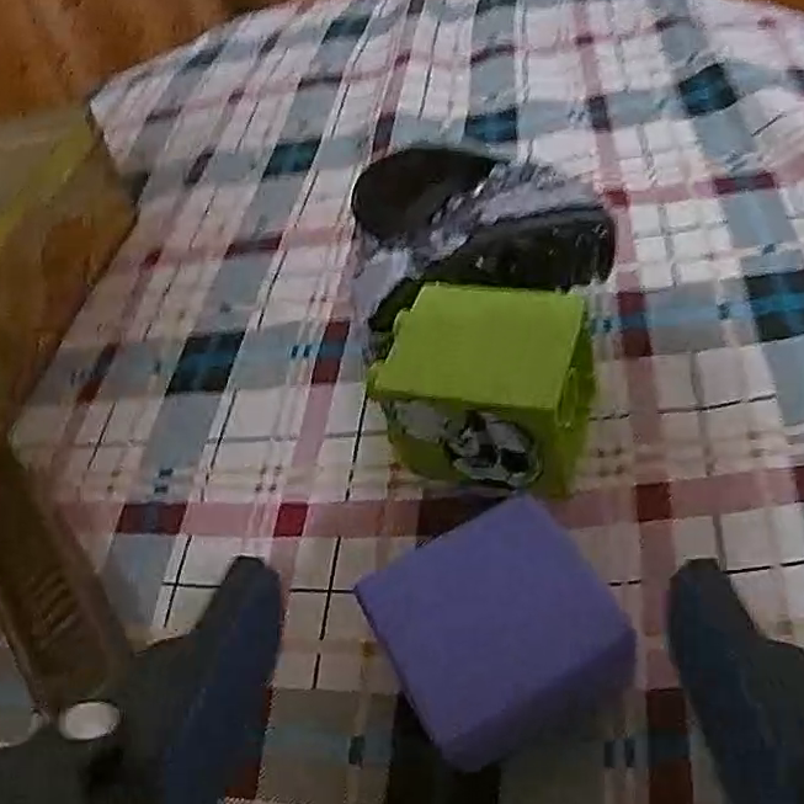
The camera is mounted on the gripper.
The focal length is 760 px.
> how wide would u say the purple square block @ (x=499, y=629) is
It's about 3.8 centimeters across.
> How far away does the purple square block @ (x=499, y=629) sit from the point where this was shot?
Approximately 12.4 centimeters.
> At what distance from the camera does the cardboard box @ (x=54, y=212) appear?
The cardboard box @ (x=54, y=212) sits about 23.0 centimeters away.
